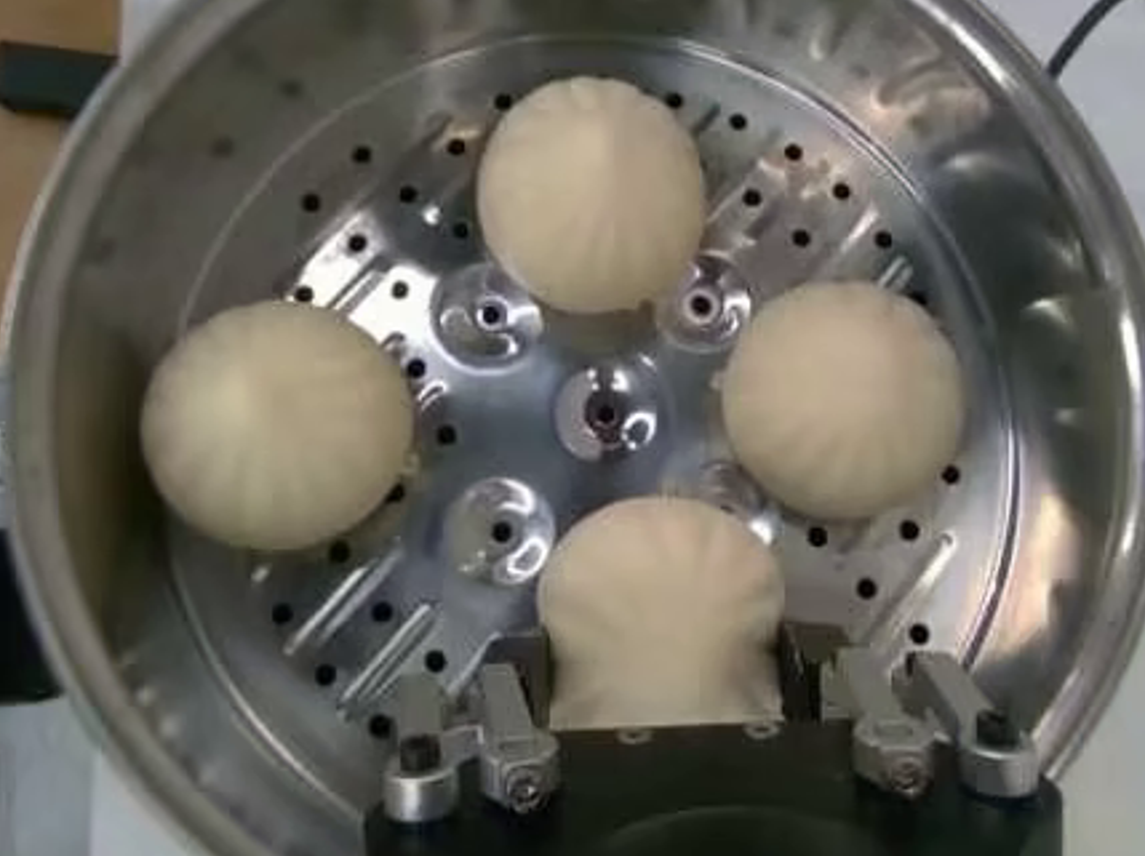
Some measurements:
In reality, the dough at <593, 209> is 6.8 centimeters wide.
The camera sees the dough at <593, 209> at a depth of 25.4 centimeters.
